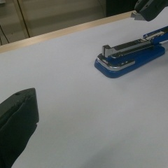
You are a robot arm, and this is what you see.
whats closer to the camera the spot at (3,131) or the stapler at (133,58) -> the spot at (3,131)
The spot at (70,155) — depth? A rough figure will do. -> approx. 15 cm
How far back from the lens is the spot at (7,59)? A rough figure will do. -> approx. 31 cm
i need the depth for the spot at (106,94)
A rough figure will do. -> approx. 21 cm
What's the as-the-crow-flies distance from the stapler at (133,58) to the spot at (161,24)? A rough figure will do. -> approx. 23 cm
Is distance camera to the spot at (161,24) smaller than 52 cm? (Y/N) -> Y
